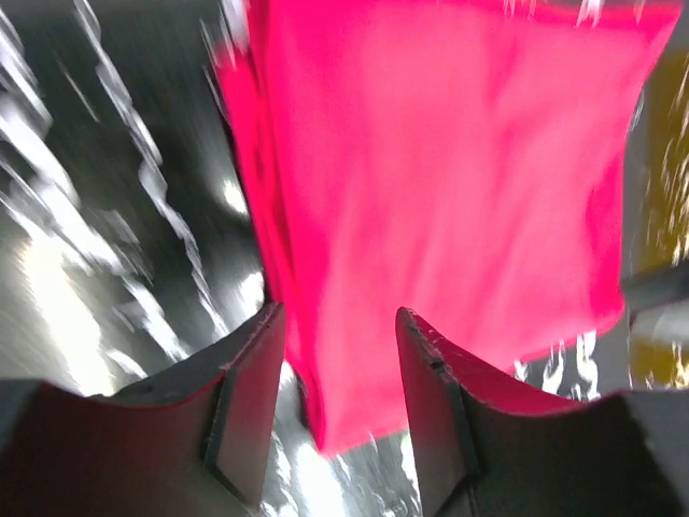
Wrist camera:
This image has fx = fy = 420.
### Find the real distance, not the image one, between pixel [99, 49] and pixel [239, 439].
0.154 metres

### Nearer to camera: pixel [488, 236], or pixel [437, 54]?
pixel [437, 54]

### What's the z-distance of pixel [521, 58] from the camera?
0.214 metres

### Can you tell how far pixel [239, 439] is from the camera?
0.089 metres

